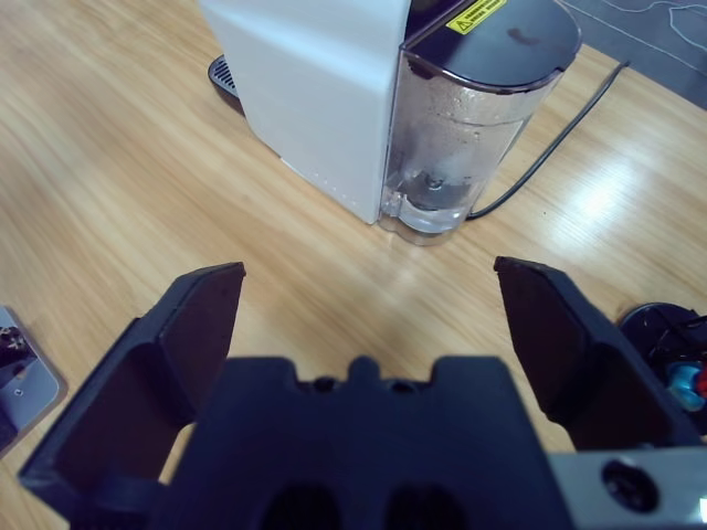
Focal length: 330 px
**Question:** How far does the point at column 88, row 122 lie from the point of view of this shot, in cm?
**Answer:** 35.2 centimetres

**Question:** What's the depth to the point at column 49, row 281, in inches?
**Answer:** 11.2 inches

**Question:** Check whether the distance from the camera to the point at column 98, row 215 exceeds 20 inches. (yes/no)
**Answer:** no

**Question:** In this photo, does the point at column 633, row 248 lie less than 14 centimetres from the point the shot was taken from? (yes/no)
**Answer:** no

